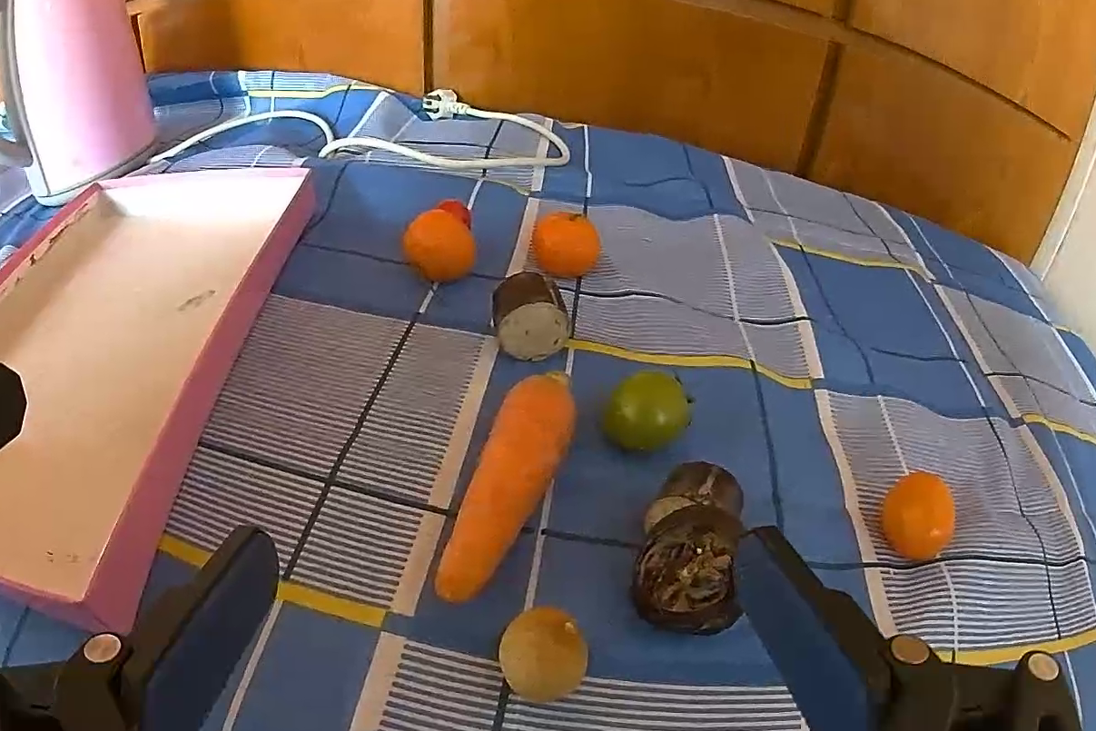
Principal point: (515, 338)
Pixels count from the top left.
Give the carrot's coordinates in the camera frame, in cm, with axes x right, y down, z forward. (0.6, 2.9, 18.8)
